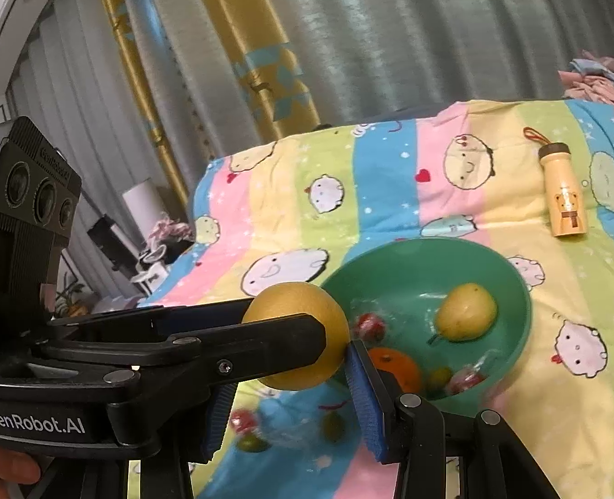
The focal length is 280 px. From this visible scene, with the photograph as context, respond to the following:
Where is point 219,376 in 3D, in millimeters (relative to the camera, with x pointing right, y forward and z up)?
(-25, 71, -36)

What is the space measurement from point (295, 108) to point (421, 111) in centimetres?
53.1

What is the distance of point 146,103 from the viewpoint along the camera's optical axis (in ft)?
3.188

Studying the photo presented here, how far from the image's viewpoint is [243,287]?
499mm

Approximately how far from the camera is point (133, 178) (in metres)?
1.233

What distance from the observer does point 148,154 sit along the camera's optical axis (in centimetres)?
117.6

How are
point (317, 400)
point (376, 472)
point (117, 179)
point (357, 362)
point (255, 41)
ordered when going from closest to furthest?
1. point (357, 362)
2. point (376, 472)
3. point (317, 400)
4. point (255, 41)
5. point (117, 179)

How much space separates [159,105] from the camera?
922 mm

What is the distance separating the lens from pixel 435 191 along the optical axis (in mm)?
436

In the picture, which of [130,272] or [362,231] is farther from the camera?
[130,272]

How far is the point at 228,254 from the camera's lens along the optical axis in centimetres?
64.2

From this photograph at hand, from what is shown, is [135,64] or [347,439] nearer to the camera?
[347,439]

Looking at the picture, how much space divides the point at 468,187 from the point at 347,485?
1.452ft

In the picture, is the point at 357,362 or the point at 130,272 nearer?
the point at 357,362

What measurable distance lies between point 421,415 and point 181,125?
1198 mm

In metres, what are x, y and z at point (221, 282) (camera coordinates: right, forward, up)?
(-0.169, 0.540, -0.065)

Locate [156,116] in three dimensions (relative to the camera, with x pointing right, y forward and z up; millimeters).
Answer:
(-636, 997, 591)

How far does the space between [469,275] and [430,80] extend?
0.738m

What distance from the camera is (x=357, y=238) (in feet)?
1.778

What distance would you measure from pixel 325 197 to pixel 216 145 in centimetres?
69.6

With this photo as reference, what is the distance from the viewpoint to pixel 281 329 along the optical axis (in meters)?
0.089

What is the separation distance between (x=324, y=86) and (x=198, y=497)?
1.024 meters

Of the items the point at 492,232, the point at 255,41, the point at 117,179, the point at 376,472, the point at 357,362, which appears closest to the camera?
the point at 357,362
